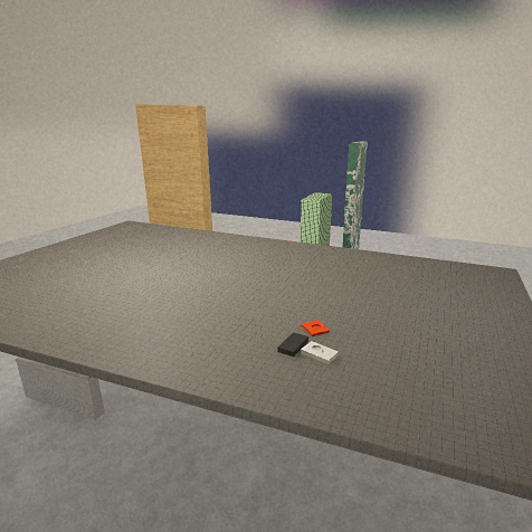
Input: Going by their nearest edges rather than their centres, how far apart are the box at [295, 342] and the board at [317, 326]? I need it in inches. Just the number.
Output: 1.0
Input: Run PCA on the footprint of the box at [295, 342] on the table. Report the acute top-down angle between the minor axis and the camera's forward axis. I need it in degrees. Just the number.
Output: 58
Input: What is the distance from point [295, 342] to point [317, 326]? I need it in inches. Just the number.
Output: 4.9
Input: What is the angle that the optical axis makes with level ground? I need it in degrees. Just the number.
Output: 21
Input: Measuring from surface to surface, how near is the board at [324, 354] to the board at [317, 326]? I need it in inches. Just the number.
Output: 1.6
